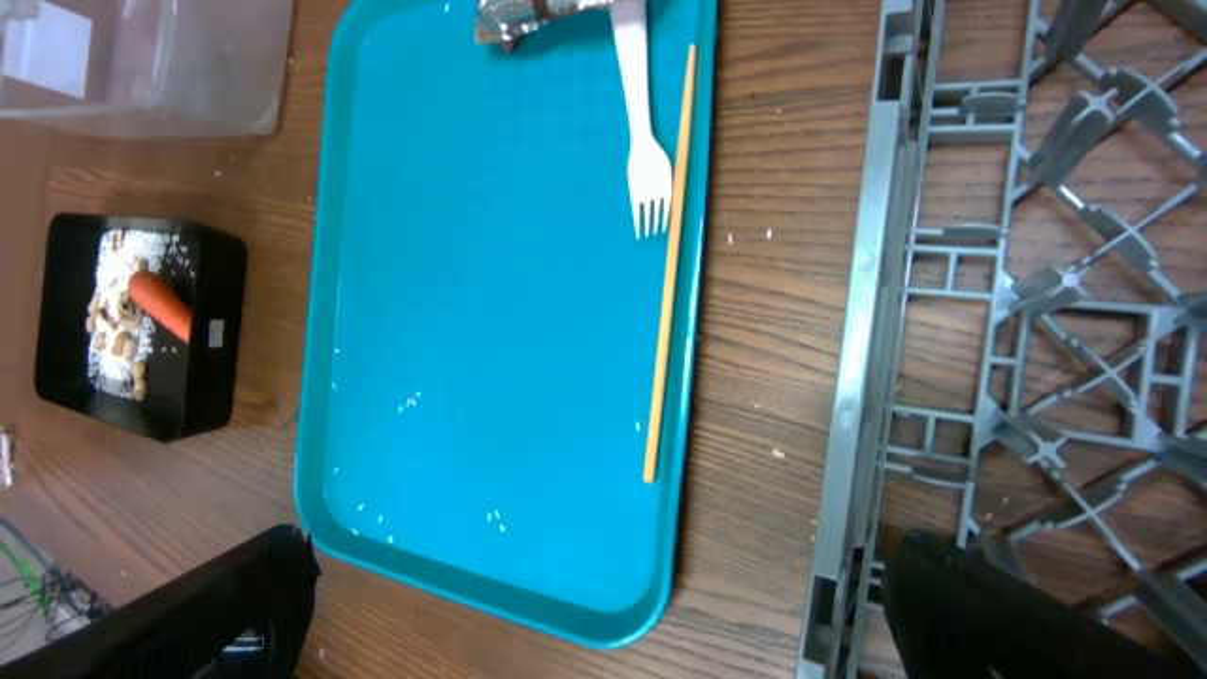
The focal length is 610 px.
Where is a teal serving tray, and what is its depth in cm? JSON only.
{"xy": [472, 491], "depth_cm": 39.4}
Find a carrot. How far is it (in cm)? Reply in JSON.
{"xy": [153, 295], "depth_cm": 54.3}
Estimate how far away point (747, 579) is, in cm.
31.5
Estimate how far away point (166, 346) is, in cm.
57.0
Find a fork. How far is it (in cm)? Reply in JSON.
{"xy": [647, 157], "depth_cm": 33.7}
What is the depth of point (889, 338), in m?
0.229
